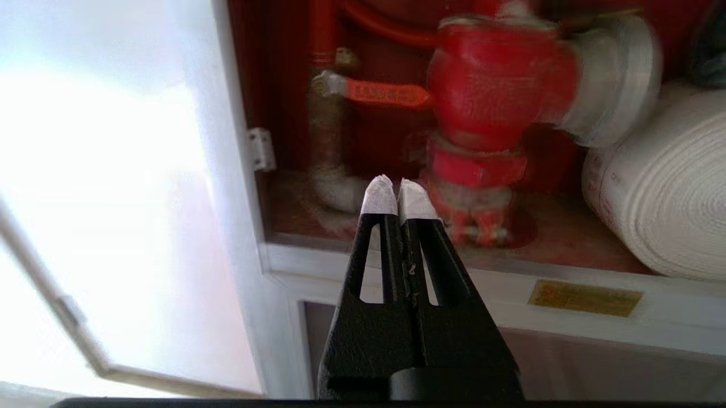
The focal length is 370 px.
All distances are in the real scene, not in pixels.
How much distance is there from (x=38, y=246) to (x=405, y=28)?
892mm

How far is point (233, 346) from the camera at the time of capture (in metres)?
0.879

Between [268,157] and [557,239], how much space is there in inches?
12.08

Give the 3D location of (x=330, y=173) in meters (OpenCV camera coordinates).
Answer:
(-0.038, -0.035, 0.395)

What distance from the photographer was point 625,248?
1.215ft

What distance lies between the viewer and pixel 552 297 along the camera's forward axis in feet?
1.136

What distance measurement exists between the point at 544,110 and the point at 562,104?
0.014 meters

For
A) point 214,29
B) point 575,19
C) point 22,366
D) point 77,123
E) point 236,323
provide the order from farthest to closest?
point 22,366 → point 236,323 → point 77,123 → point 575,19 → point 214,29

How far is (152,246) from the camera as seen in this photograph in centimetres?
72.4

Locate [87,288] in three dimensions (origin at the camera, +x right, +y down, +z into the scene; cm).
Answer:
(-64.4, 19.0, 84.6)

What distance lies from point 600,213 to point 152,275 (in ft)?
2.659

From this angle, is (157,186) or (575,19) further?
(157,186)

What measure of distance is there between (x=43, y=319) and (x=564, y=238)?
45.20 inches

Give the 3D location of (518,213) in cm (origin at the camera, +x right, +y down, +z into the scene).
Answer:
(17.9, 0.9, 43.4)

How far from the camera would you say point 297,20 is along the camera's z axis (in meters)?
0.401

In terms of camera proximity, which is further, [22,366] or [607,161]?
[22,366]

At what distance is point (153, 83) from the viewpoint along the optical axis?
524 mm

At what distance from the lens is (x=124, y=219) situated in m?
0.695

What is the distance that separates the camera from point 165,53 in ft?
1.619

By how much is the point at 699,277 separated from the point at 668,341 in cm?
6.9

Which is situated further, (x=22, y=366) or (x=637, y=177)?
(x=22, y=366)

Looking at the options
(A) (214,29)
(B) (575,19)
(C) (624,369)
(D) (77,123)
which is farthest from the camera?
(D) (77,123)

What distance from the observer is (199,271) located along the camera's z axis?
74.2 cm
